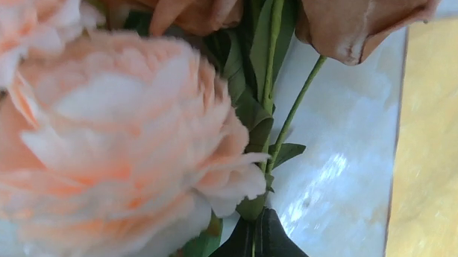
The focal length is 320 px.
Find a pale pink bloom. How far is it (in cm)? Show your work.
Position in the image: (116, 162)
Edges: (8, 218), (218, 77)
Span in pixels = √((218 − 8)² + (218 − 77)²) = 253 px
Actual span ≈ 6.9 cm
Depth = focal length × actual span ÷ span in pixels = 320 × 6.9 ÷ 253 = 8.7 cm
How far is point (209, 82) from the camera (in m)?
0.095
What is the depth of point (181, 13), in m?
0.105
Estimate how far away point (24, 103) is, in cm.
7.7
